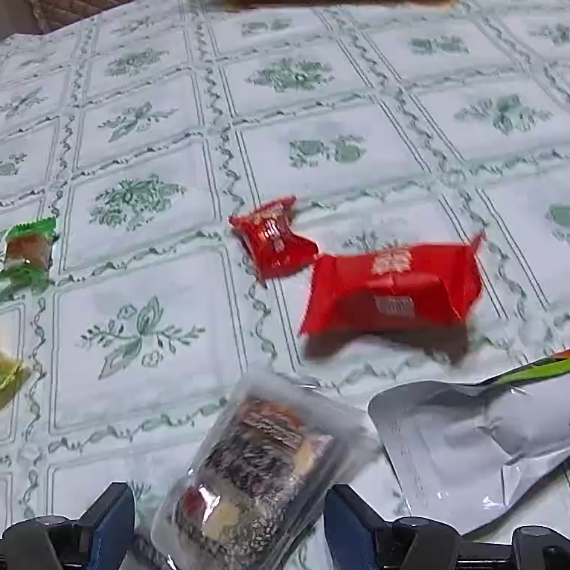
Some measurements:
(1) Based on the photo, is the small red packet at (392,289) too wide to grip with fingers that open to 10 mm? Reply YES or NO.
Solution: YES
(2) Give the horizontal direction the small red packet has to move in to be centred in the image.
Solution: left
